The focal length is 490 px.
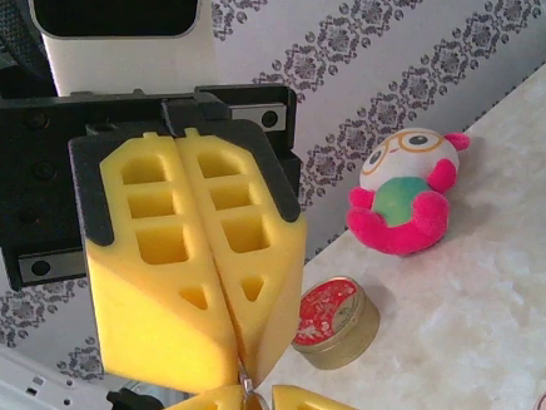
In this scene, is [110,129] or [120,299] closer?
[120,299]

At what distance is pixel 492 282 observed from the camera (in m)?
0.47

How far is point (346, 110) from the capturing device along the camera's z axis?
73.0 cm

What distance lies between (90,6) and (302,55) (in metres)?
0.59

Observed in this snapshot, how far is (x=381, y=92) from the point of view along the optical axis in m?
0.73

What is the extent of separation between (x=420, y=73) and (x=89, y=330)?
0.62 metres

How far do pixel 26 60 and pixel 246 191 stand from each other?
134mm

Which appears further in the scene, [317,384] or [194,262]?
[317,384]

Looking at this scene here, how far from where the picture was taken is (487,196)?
0.57 metres

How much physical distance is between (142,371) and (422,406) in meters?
0.37

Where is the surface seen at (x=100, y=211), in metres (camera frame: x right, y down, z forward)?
(-0.038, 0.001, 0.107)

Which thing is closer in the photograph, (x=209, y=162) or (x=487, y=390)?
(x=209, y=162)

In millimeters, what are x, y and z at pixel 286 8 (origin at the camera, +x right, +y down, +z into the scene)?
(17, -263, 669)

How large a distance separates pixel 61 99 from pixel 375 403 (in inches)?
15.93

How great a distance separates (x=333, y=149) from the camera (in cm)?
74.2

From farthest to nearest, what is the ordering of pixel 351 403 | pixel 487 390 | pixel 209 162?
pixel 351 403 → pixel 487 390 → pixel 209 162

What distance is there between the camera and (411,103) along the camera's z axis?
29.54 inches

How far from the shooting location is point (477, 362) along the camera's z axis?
412mm

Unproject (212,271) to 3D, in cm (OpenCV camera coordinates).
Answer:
(-1.3, 1.4, 10.1)

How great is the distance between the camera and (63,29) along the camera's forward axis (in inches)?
5.14

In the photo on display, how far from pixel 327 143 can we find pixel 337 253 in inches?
6.67

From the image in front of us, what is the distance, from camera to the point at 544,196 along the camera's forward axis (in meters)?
0.51

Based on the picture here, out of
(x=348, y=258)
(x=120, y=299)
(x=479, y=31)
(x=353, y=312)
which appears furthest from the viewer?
(x=479, y=31)
